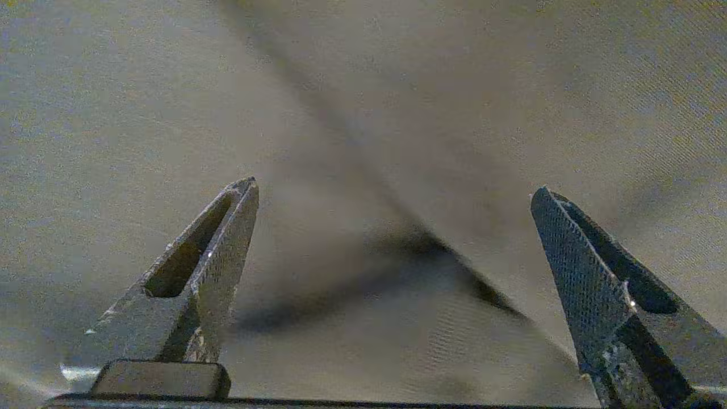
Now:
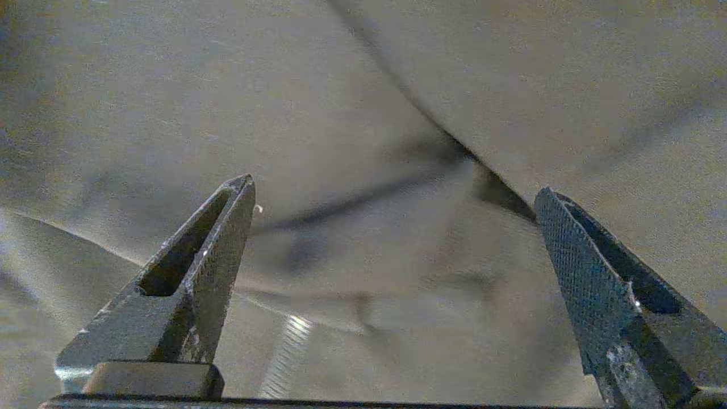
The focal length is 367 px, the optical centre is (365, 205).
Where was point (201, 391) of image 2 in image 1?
on the gripper
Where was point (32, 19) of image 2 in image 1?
out of view
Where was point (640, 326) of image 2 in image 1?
on the gripper
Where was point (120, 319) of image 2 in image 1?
on the gripper
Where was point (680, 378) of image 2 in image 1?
on the gripper
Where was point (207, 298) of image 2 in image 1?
on the gripper
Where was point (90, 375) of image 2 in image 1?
on the gripper
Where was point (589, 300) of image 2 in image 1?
on the gripper
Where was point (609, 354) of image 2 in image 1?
on the gripper
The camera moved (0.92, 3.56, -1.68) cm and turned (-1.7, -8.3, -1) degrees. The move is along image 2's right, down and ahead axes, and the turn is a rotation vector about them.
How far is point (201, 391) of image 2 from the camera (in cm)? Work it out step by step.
In image 1: it moves with the camera, so can't triangulate
Depth by eye ≈ 5.6 cm
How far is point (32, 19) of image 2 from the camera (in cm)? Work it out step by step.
In image 1: out of view, so can't triangulate
Depth by eye ≈ 13.1 cm
